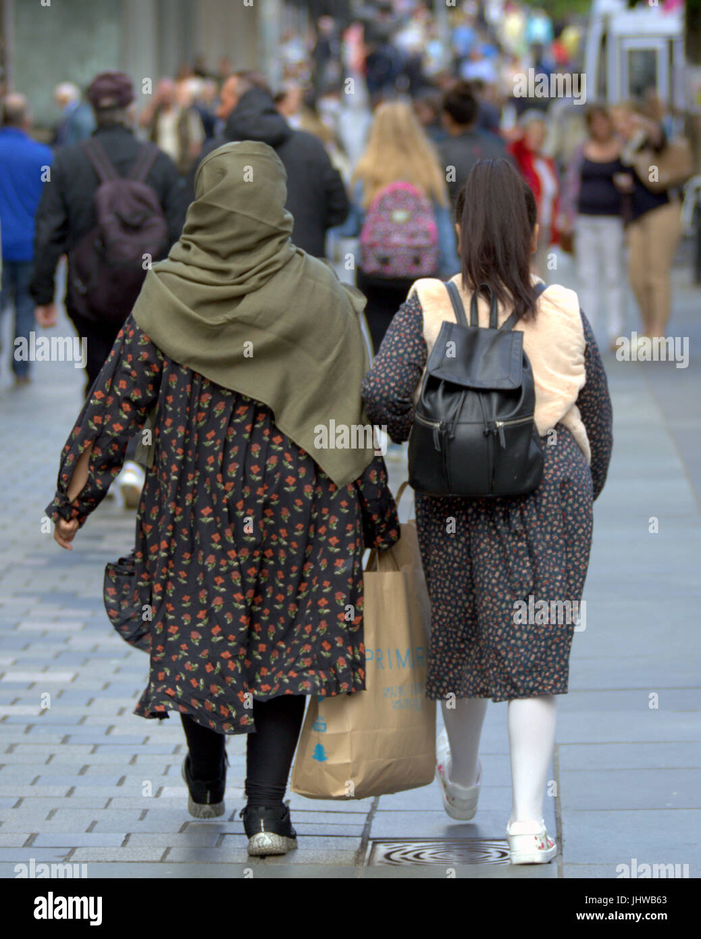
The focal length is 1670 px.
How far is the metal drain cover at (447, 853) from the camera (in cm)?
413.7
